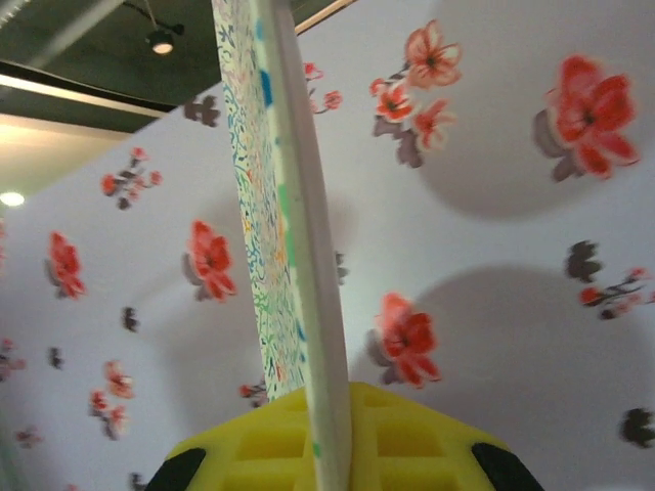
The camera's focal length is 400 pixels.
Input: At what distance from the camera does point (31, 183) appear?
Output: 112.1 inches.
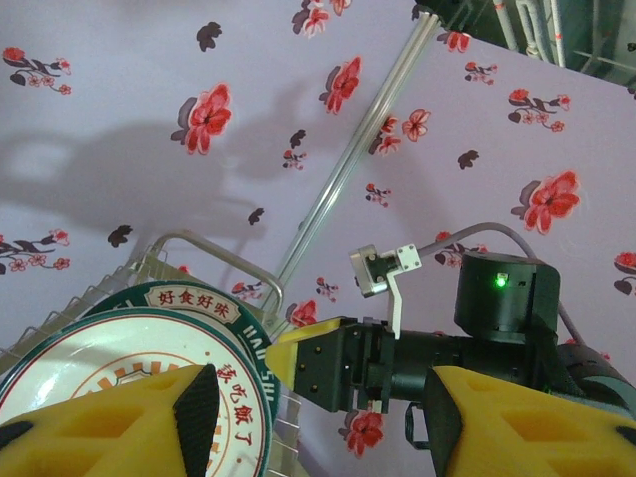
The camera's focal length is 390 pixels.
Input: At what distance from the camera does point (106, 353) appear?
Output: 10.4 inches.
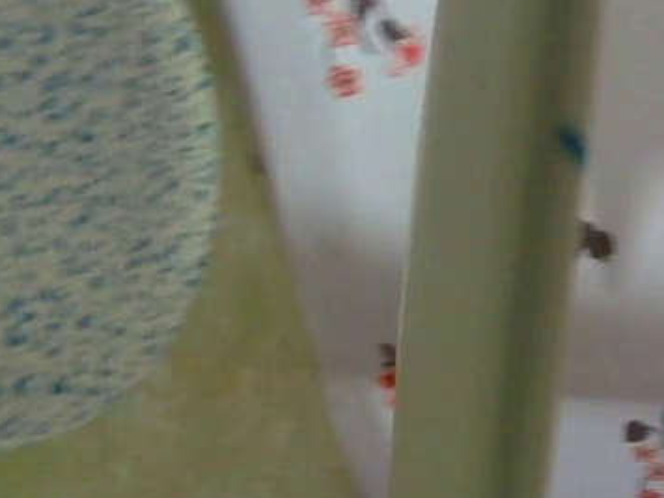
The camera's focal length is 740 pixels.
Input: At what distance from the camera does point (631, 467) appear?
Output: 21.9 inches.
